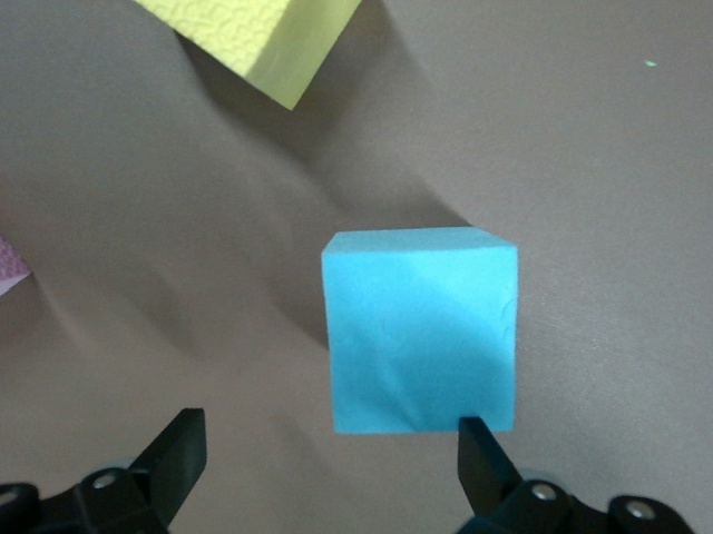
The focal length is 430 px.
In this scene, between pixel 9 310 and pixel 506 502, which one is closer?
pixel 506 502

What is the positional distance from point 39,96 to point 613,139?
23.8cm

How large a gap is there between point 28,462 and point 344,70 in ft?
0.801

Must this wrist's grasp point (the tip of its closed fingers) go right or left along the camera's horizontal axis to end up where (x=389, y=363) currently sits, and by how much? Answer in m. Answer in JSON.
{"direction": "right", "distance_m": 0.019}

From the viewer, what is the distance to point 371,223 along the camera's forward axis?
0.184 m

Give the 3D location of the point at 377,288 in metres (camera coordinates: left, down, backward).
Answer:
(-0.005, 0.005, -0.123)

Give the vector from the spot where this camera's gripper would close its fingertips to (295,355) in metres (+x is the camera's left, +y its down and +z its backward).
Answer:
(0.019, -0.024, -0.034)

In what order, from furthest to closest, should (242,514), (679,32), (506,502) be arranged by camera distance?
1. (242,514)
2. (679,32)
3. (506,502)

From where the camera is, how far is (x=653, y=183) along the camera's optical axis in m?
0.175

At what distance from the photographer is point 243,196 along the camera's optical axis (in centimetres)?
18.5

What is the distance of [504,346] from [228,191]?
0.128m

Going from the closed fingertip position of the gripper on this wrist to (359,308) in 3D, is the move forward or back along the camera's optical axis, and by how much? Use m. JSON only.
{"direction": "back", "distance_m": 0.041}

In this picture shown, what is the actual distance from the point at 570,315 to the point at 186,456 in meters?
0.161

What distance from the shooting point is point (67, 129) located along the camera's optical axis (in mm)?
183

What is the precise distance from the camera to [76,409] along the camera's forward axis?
21.0 centimetres

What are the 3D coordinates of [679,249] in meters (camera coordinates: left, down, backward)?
(-0.134, -0.009, -0.180)

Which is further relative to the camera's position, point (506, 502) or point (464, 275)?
point (464, 275)

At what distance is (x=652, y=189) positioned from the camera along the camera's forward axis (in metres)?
0.176

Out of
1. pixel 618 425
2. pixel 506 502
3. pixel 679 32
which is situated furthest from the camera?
pixel 618 425

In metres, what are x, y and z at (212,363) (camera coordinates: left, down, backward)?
(0.069, 0.043, -0.201)

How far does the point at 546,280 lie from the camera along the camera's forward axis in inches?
7.30

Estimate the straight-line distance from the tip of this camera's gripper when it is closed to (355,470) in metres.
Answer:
0.056

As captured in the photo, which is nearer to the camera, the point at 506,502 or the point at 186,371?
the point at 506,502

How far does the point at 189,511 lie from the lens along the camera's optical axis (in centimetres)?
21.8

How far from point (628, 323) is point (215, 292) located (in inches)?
7.21

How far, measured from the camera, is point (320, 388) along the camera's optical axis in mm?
201
